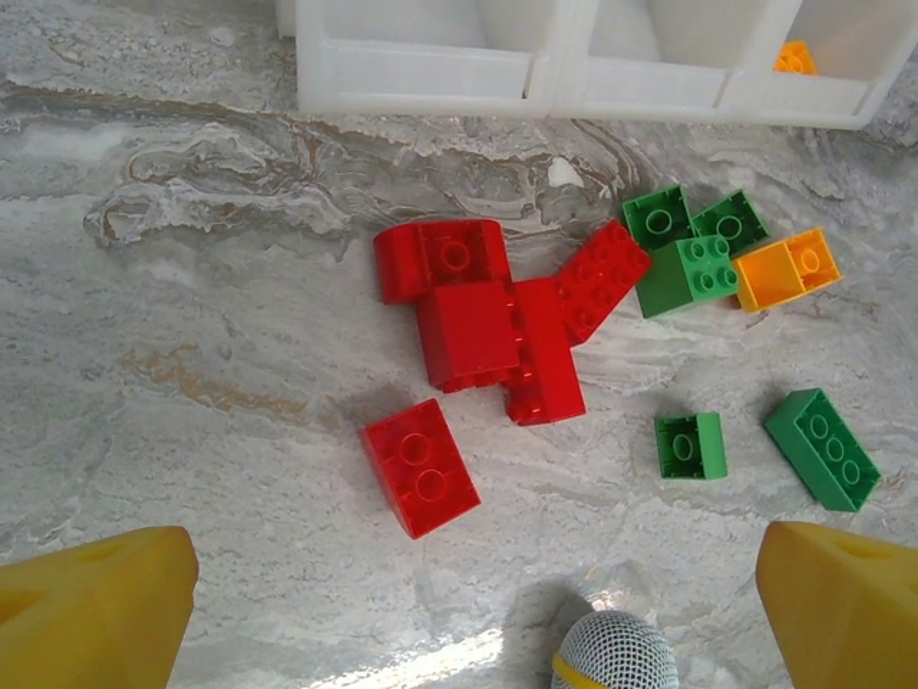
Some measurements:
To stop the green brick seen at <805, 427> from being pushed sideways into the red lego seen at <416, 460>, which side of the green brick seen at <805, 427> should a stopper go on, left or right, as the camera sees it?

left

Which side of the orange lego seen at <789, 269> needs a block so the red lego seen at <416, 460> can't slide sideways into it, right or left, from the camera's view?

left

For someone standing behind the camera and looking the same way, is the green brick seen at <805, 427> to their left or right?

right

Which side of the frame should the arm head for if it wants to touch the orange lego seen at <789, 269>: right or left?

right

